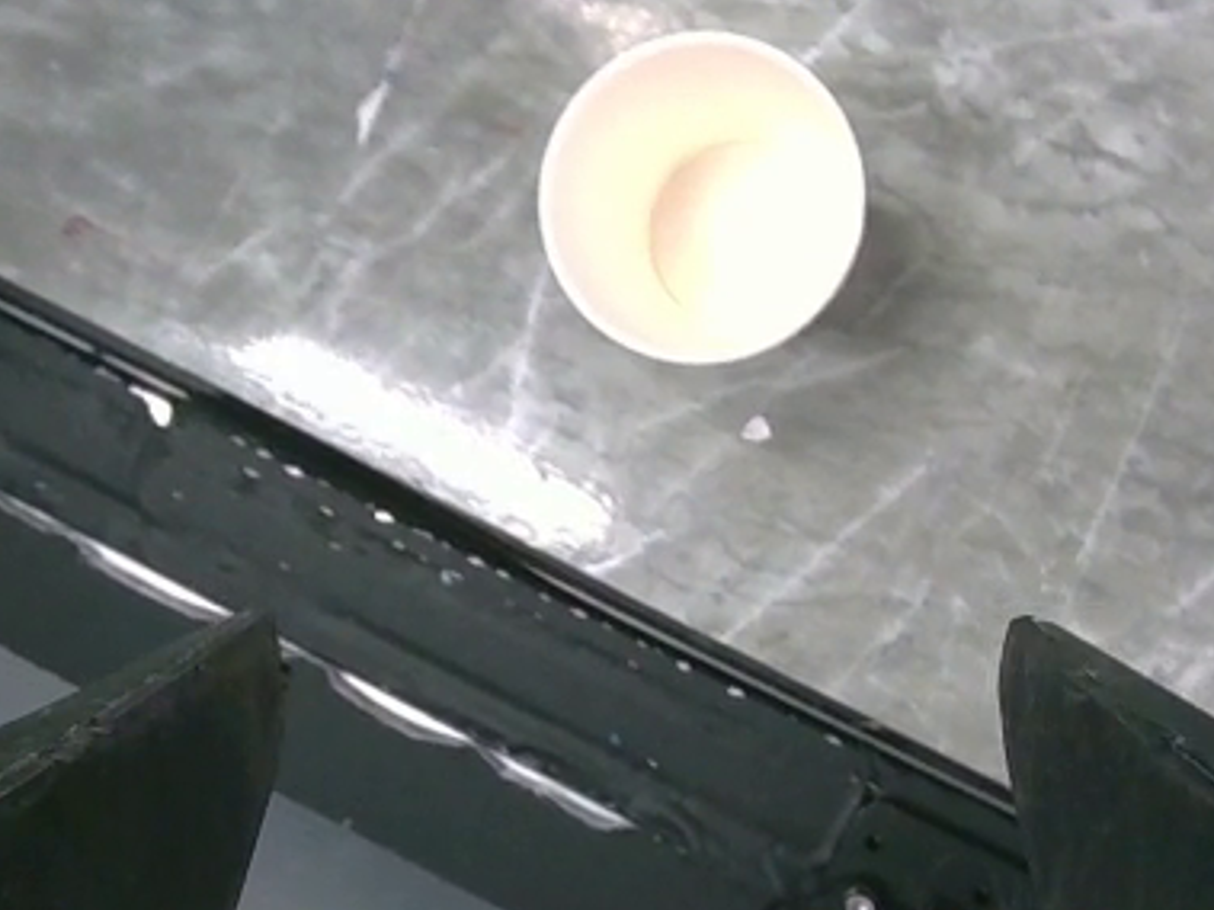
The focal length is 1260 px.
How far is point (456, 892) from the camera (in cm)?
46.6
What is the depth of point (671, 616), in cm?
44.6
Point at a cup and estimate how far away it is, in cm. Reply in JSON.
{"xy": [703, 168], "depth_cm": 42.9}
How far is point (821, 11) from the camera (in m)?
0.417
